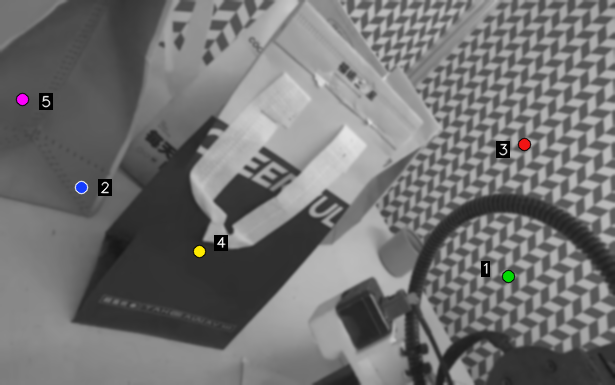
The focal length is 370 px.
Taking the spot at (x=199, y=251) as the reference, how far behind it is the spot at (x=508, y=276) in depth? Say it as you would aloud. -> forty-one centimetres
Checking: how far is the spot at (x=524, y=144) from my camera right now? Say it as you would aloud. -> seventy-three centimetres
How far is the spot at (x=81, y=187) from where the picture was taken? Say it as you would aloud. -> thirty-six centimetres
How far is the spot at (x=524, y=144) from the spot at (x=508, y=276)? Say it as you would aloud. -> twenty-seven centimetres
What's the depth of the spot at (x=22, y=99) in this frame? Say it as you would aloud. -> thirty-one centimetres
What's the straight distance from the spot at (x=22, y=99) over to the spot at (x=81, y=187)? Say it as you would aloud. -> seven centimetres
